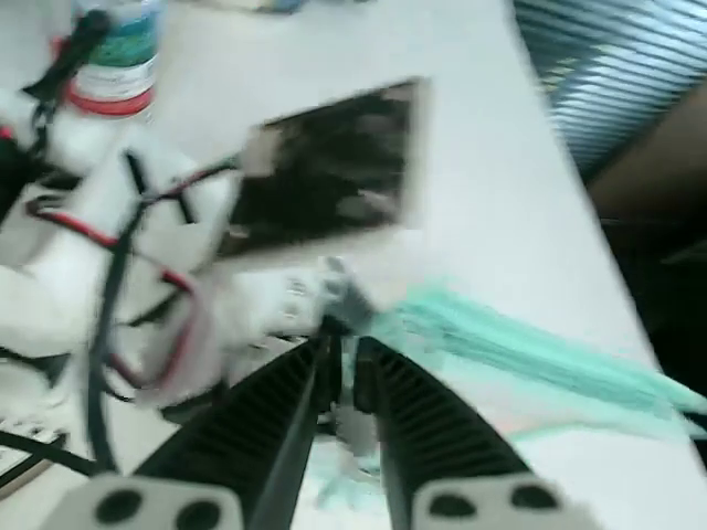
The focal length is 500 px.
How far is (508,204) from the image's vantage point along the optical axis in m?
0.492

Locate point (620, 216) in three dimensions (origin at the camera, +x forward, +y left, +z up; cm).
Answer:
(105.7, -53.8, 10.2)

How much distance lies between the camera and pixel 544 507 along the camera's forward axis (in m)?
0.076

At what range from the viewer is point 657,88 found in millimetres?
815

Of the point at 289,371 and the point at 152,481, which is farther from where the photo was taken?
the point at 289,371

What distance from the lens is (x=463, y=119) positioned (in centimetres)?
51.2

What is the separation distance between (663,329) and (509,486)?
2.541ft

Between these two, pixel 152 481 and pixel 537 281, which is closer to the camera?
pixel 152 481

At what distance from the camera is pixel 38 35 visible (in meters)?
0.353

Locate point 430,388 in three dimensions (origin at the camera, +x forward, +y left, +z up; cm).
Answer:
(10.9, -1.4, -2.7)

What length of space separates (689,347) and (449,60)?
51.5 cm

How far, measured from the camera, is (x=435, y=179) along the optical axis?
1.522ft

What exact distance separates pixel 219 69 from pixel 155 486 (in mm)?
397

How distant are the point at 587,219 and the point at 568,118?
1.403 ft

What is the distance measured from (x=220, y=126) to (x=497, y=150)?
0.280 meters

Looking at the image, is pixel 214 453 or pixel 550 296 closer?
pixel 214 453

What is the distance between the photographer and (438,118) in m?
0.497

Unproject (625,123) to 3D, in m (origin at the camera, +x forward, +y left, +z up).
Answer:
(0.872, -0.453, 0.248)

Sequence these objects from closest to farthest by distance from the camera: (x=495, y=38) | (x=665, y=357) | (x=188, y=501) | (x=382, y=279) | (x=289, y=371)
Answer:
(x=188, y=501)
(x=289, y=371)
(x=382, y=279)
(x=495, y=38)
(x=665, y=357)

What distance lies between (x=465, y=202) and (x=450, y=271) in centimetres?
7.8

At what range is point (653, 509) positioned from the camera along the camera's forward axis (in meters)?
0.419

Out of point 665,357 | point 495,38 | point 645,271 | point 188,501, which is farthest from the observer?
point 645,271

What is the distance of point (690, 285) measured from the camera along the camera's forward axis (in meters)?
0.716
